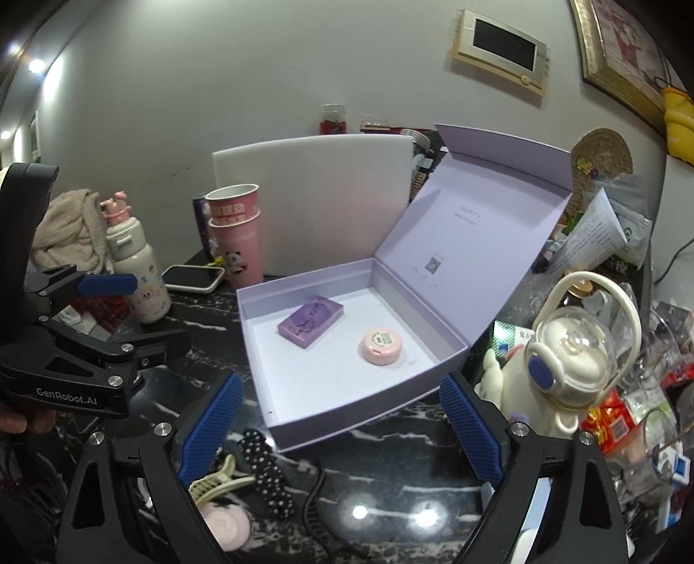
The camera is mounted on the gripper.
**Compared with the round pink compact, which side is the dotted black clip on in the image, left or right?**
left

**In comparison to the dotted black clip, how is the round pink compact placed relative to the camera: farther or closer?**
farther

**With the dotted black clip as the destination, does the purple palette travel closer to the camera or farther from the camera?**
closer

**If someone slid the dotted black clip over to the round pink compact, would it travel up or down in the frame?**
up

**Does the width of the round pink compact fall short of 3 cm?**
No

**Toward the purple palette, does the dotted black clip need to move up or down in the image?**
up

